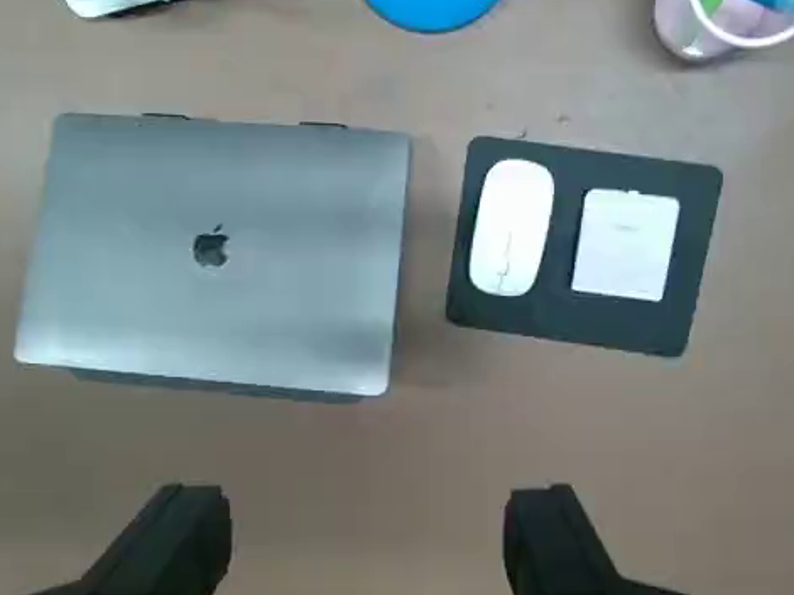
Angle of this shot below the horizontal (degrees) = 76
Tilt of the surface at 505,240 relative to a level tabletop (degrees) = 4
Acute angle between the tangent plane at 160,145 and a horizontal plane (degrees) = 20
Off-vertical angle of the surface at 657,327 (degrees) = 89
